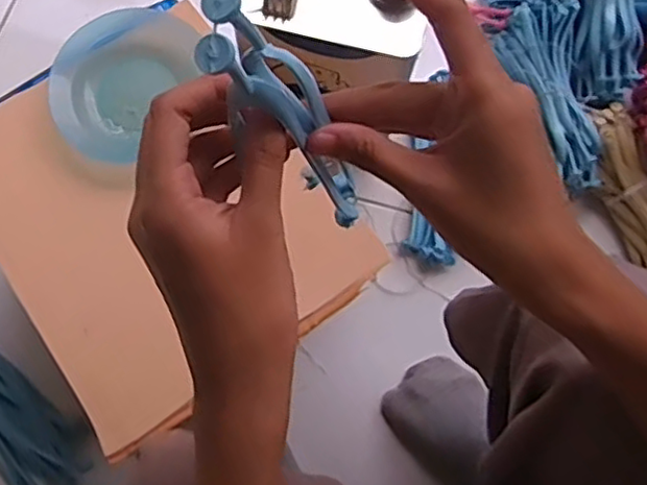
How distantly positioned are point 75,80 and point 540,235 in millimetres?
376

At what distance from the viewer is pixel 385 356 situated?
73.0cm

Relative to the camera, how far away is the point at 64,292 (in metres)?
0.479

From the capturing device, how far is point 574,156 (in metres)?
0.709

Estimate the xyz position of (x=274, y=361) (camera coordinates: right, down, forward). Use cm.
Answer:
(-1.9, 4.1, 25.2)

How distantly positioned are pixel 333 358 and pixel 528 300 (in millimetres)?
465

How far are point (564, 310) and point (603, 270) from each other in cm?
2.2

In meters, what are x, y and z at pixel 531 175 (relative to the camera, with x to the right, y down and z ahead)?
(0.076, -0.027, 0.258)

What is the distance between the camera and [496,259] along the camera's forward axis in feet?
0.874

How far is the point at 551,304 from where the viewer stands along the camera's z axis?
270 mm

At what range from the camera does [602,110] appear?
2.461 ft

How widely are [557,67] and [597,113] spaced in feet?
0.235

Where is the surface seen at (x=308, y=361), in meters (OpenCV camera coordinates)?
(-0.020, 0.115, 0.716)

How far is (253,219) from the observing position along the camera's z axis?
24.7cm

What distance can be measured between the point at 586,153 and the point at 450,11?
51.0 centimetres

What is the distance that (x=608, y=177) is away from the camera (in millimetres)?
732

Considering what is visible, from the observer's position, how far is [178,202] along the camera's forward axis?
242 millimetres
